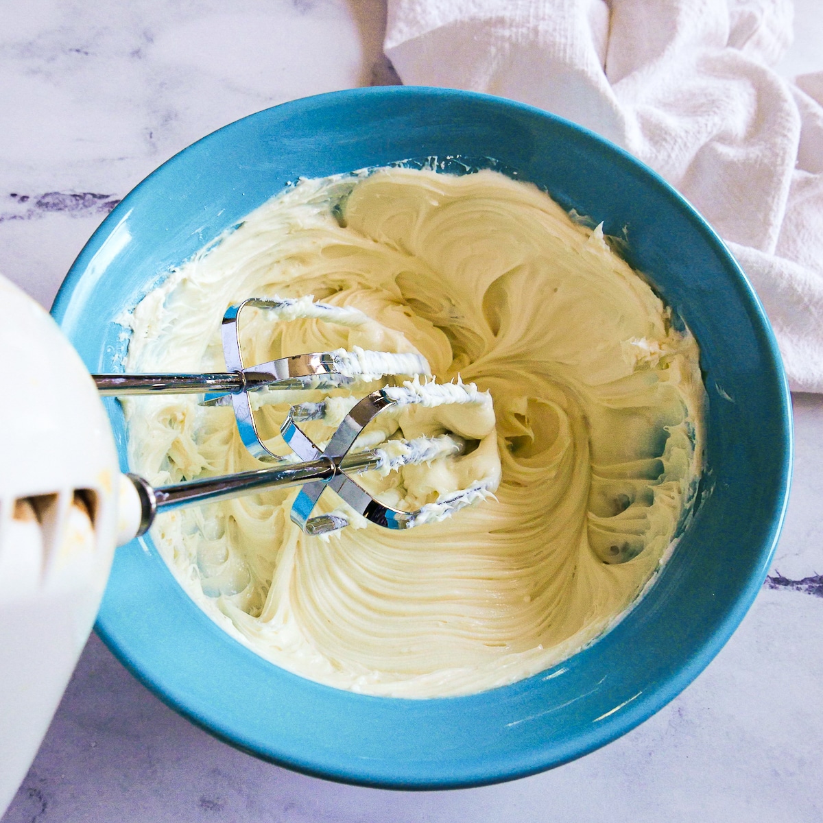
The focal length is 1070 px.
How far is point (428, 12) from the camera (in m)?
0.504
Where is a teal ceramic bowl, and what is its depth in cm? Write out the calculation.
Pixel: (596, 670)
Opposite edges: (324, 97), (561, 758)
Apparent size = √((561 − 324)² + (758 − 97)²) = 702 px
True size ≈ 25.7 cm
Distance = focal length × true size / apparent size = 1070 × 25.7 / 702 = 39.2 cm
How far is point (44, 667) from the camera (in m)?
0.264
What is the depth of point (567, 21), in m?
0.493
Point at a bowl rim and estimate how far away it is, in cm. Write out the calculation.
Pixel: (616, 719)
Opposite edges: (425, 91), (518, 777)
Apparent size = √((518 − 425)² + (777 − 91)²) = 692 px
True size ≈ 23.8 cm
Distance = focal length × true size / apparent size = 1070 × 23.8 / 692 = 36.8 cm
